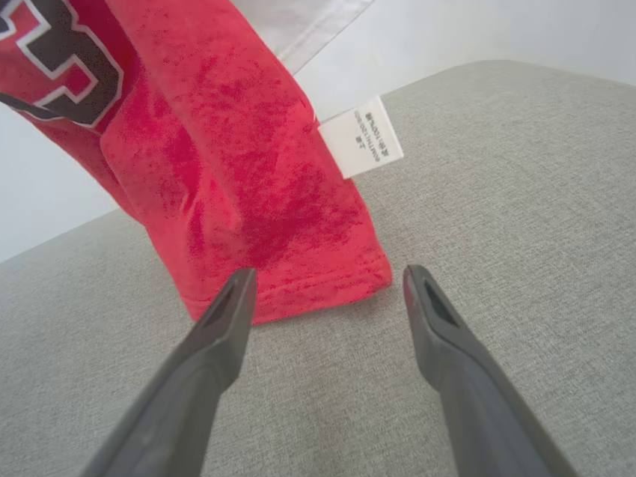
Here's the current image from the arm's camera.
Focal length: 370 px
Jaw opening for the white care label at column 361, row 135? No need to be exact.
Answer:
~3 centimetres
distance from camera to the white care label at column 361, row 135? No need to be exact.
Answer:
~15 centimetres
